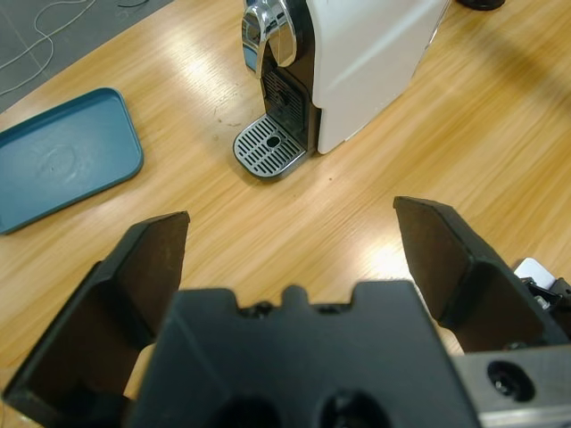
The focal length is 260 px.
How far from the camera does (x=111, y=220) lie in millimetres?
356

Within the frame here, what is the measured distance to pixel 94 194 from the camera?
367mm

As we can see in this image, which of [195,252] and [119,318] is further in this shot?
[195,252]

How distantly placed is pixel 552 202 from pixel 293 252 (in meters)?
0.355

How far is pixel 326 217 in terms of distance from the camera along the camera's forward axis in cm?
35.1

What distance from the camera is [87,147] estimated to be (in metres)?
0.387

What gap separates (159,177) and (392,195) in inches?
12.73

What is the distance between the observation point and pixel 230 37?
0.442 m

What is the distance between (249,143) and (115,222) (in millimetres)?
209

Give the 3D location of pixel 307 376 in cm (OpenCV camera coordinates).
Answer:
(0.3, 2.4, 4.4)

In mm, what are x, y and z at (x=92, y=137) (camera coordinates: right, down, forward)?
(-296, -139, 391)

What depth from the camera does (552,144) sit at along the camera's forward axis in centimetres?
37.3

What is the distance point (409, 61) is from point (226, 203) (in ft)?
0.975

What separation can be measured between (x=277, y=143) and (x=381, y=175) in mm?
150

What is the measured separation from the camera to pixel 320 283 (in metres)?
0.326

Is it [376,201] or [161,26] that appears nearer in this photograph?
[376,201]

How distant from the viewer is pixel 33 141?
15.46 inches

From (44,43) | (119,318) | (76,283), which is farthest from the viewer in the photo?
(44,43)

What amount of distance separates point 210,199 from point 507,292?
1.125 feet

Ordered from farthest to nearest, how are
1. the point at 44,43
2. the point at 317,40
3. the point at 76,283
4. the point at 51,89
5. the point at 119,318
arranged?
the point at 44,43
the point at 51,89
the point at 76,283
the point at 317,40
the point at 119,318

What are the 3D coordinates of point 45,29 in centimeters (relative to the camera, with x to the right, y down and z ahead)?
(-150.3, -122.9, 152.4)

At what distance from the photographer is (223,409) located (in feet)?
0.134
